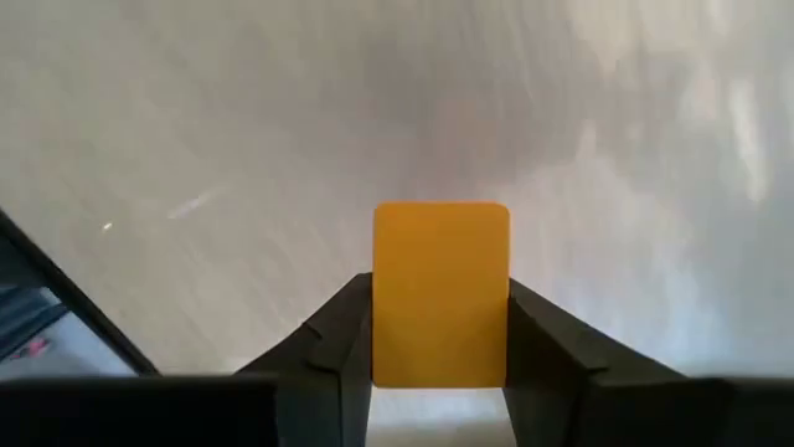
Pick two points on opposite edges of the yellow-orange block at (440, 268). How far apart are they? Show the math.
Real span: about 3.9 cm
Edges: (440, 201), (440, 388)
Span in the image = 388 - 201 = 187 px
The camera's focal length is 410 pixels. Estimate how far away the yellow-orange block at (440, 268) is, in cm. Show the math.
Depth = focal length * real span / span in the image = 410 * 3.9 / 187 = 8.6 cm
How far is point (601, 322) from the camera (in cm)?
16.0
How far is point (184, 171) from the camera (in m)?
0.177
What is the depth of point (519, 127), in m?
0.130
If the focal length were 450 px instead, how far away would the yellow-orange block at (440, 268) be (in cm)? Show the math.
Depth = focal length * real span / span in the image = 450 * 3.9 / 187 = 9.4 cm
